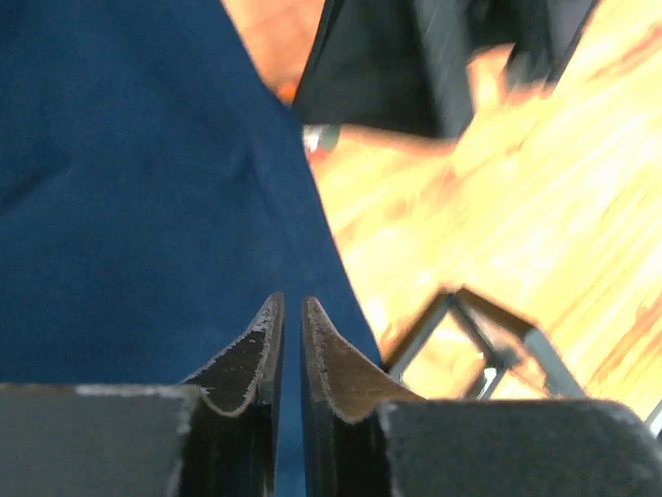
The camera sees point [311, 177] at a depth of 241 mm.
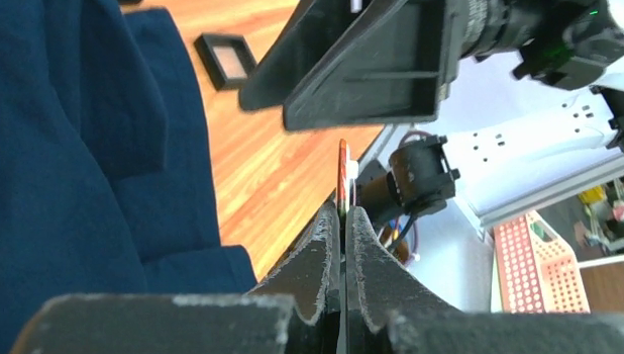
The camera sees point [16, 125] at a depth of 215 mm.
